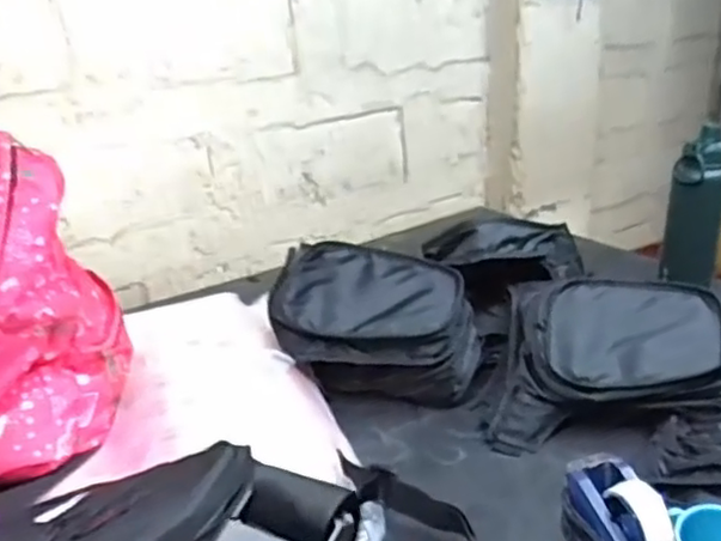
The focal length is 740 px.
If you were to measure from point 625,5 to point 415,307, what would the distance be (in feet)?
4.402

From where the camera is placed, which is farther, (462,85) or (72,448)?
(462,85)

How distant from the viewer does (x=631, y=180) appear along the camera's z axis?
7.007 feet

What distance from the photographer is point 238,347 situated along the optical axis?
3.216 ft

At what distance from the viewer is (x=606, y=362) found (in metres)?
0.868

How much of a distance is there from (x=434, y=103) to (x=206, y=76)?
50.2cm

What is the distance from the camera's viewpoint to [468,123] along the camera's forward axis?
5.623 feet

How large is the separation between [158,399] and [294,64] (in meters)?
0.722

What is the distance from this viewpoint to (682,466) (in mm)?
732

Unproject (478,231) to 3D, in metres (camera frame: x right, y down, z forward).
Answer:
(0.159, -0.051, 0.993)

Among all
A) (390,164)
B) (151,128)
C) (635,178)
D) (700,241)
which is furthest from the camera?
(635,178)

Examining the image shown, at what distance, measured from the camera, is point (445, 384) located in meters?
0.949

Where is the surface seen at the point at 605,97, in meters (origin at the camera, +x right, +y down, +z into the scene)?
(0.680, -0.477, 2.048)

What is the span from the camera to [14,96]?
1.198m

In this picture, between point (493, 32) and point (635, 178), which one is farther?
point (635, 178)

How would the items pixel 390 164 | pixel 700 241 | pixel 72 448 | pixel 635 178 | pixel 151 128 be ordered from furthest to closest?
1. pixel 635 178
2. pixel 390 164
3. pixel 151 128
4. pixel 700 241
5. pixel 72 448

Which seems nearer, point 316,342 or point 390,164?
point 316,342

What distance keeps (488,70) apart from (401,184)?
32.8cm

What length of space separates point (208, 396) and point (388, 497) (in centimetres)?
27.1

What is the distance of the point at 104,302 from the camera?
0.968 metres

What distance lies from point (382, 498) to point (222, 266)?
0.762 meters

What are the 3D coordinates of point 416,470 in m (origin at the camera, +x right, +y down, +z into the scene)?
(0.064, 0.230, 0.836)

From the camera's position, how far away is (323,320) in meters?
0.960
